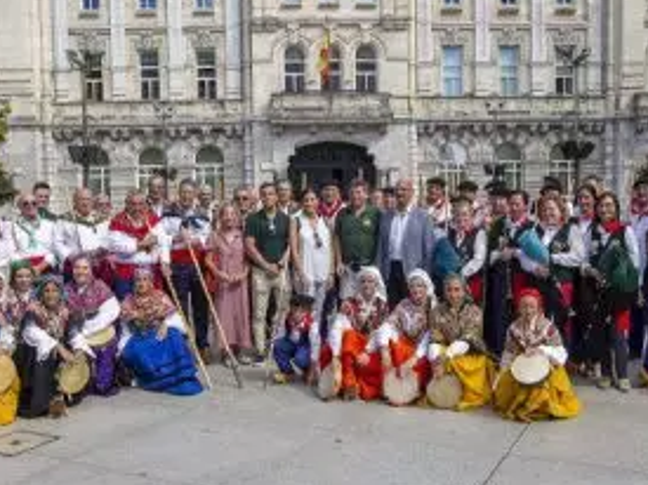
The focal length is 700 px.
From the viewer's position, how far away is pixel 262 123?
1256 inches

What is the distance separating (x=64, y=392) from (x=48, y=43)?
2955cm

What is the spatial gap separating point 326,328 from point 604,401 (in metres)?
3.25

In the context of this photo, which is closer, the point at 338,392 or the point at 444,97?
the point at 338,392

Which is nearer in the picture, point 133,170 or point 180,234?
point 180,234

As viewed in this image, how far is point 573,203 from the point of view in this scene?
8.63 m

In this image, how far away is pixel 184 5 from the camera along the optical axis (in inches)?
1270

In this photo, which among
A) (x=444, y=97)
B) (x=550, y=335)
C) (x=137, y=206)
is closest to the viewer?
(x=550, y=335)

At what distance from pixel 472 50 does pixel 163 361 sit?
92.1 ft

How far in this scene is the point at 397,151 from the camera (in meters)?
31.9

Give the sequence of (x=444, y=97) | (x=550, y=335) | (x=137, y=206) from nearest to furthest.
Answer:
(x=550, y=335) → (x=137, y=206) → (x=444, y=97)

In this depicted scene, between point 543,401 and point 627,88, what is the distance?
29387 millimetres

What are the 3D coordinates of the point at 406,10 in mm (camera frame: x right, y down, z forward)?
(3850, -10728, 31520)

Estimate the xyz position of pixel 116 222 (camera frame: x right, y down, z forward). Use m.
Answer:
(-2.47, -0.26, 8.60)

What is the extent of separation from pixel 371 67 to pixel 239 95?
20.6ft

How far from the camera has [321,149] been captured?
1270 inches

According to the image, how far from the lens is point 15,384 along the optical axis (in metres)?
6.76

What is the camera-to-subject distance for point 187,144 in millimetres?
32621

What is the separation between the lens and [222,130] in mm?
32363

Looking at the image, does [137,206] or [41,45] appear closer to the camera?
[137,206]

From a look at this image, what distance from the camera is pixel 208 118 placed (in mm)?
32160

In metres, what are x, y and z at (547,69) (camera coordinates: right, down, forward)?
(10.64, -8.22, 32.26)

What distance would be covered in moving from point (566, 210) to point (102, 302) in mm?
5235
